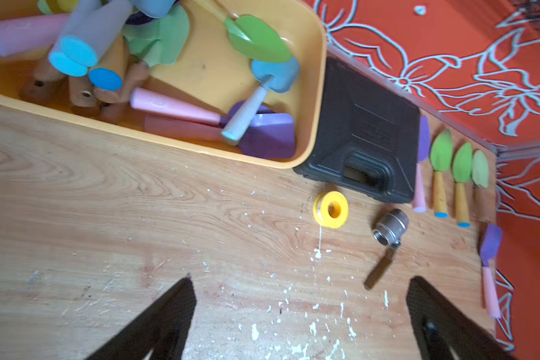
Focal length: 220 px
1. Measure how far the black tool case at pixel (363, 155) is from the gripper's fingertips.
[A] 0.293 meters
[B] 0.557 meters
[A] 0.293 meters
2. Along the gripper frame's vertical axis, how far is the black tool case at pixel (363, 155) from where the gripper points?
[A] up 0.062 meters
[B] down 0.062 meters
[B] down 0.062 meters
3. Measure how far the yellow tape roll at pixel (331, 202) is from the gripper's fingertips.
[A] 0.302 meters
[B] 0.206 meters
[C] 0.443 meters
[A] 0.302 meters
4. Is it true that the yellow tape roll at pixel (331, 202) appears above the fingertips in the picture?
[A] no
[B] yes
[B] yes
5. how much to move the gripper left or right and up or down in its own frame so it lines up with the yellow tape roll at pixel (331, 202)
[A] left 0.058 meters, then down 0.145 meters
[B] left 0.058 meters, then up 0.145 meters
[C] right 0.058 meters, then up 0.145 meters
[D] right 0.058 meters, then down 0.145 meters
[D] right 0.058 meters, then down 0.145 meters
